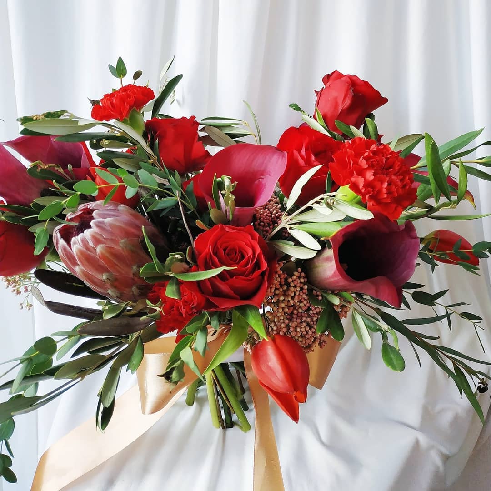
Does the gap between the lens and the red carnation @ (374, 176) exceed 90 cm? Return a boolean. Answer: False
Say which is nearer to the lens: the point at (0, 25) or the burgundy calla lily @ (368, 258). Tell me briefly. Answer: The burgundy calla lily @ (368, 258) is closer.
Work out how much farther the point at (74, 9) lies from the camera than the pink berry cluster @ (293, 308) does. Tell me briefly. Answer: My estimate is 15.4 cm.
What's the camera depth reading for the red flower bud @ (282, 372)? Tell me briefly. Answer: Estimated at 52.8 cm.
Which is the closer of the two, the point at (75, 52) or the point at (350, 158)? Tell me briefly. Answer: Going with the point at (350, 158).
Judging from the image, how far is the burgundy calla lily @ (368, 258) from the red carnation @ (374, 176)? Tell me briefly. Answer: I'd say 10.2 cm.
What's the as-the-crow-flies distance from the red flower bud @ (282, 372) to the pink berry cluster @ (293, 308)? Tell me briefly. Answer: Approximately 5.5 cm.
